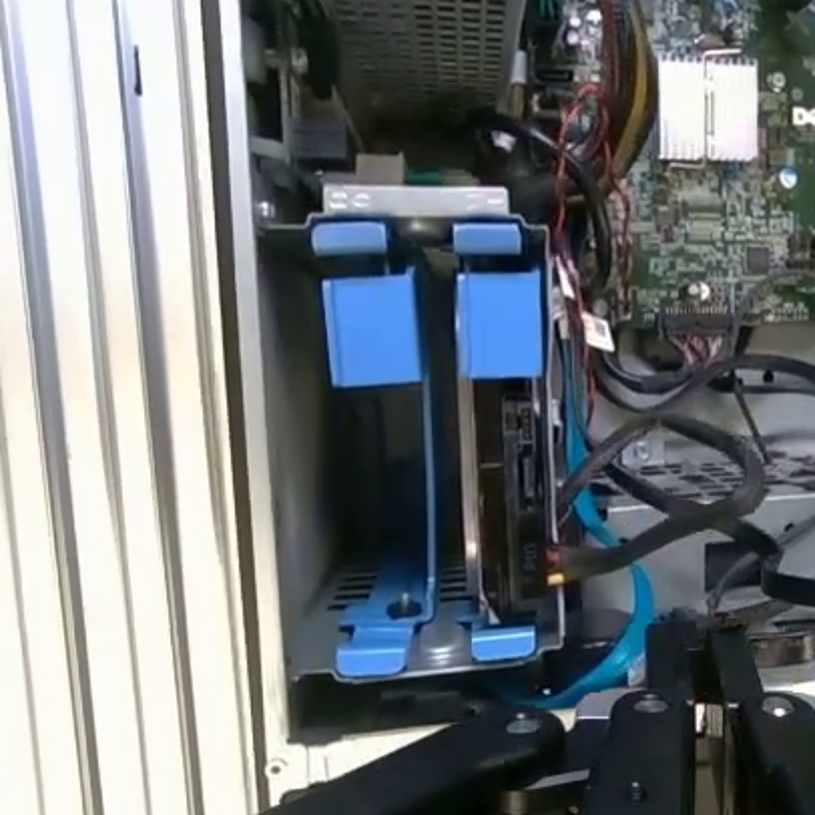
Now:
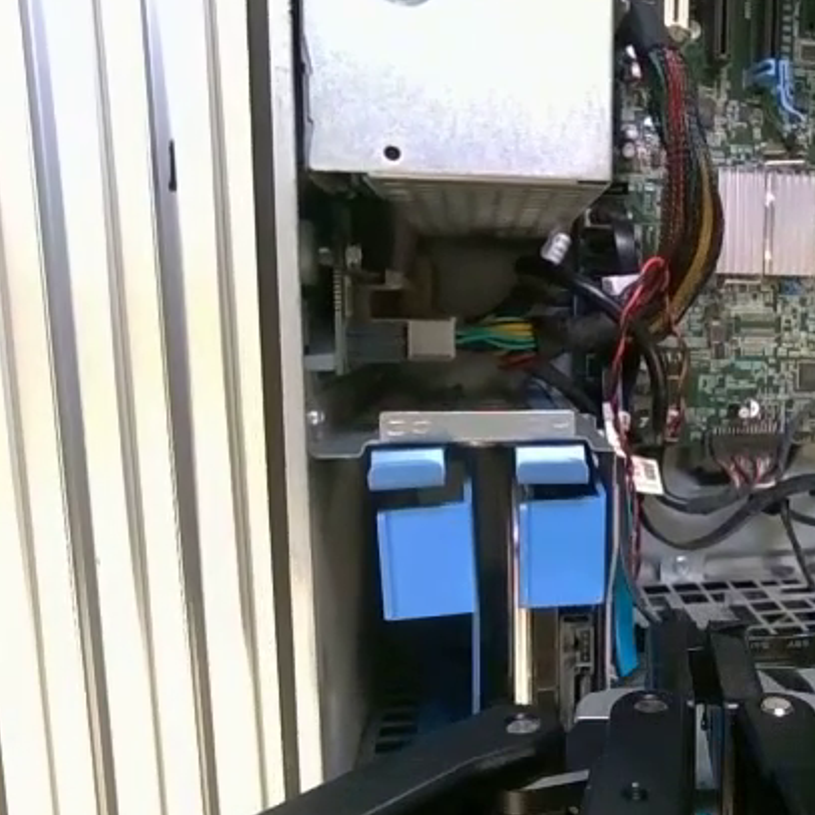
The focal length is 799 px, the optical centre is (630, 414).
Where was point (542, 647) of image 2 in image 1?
[486, 421]
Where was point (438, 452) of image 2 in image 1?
[380, 226]
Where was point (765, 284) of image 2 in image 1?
[709, 169]
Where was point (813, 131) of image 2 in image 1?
[749, 26]
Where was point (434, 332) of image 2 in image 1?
[383, 165]
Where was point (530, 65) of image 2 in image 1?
out of view
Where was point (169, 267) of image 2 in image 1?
[136, 164]
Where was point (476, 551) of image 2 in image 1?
[419, 328]
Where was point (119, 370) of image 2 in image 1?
[89, 262]
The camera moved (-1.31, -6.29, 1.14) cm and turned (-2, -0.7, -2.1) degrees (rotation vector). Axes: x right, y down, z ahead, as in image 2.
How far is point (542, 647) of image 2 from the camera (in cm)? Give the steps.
In image 1: (486, 421)
Lens distortion: small
Corrected for the turn = (486, 421) rotated by (2, 0.7, 2.1) degrees = (496, 388)
Shift in y = 388 - 647 = -259 px
Pixels from centre = 388 - 414 = -26 px
Depth = (focal length * move down - pixels from centre * move ahead) / shift = (799 * (-6.29) - (-26) * 1.14) / (-259) = (-5025.71 - (-29.64)) / (-259) = -4996.07 / (-259) = 19.3 cm
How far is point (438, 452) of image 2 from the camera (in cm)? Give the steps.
In image 1: (380, 226)
Lens distortion: small
Corrected for the turn = (380, 226) rotated by (2, 0.7, 2.1) degrees = (396, 188)
Shift in y = 188 - 452 = -264 px
Pixels from centre = 188 - 414 = -226 px
Depth = (focal length * move down - pixels from centre * move ahead) / shift = (799 * (-6.29) - (-226) * 1.14) / (-264) = (-5025.71 - (-257.64)) / (-264) = -4768.07 / (-264) = 18.1 cm
